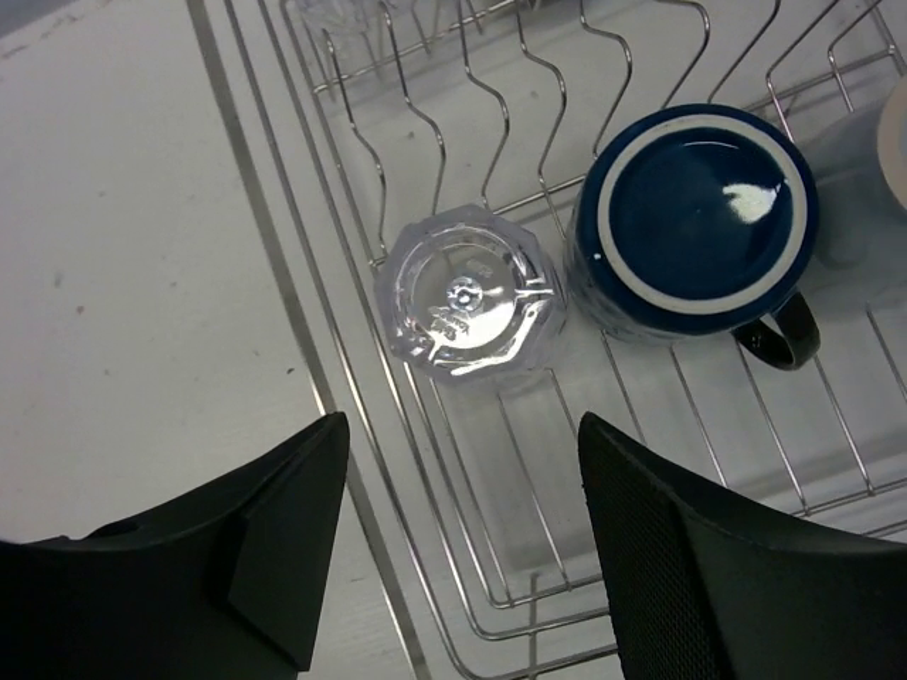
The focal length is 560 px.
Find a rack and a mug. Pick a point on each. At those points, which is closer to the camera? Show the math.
Rack: pixel (448, 88), depth ≈ 32.5 cm
Mug: pixel (695, 225), depth ≈ 19.2 cm
Depths: 19.2 < 32.5
Answer: mug
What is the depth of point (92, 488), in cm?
35.4
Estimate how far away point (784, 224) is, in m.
0.19
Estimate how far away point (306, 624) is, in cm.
11.2
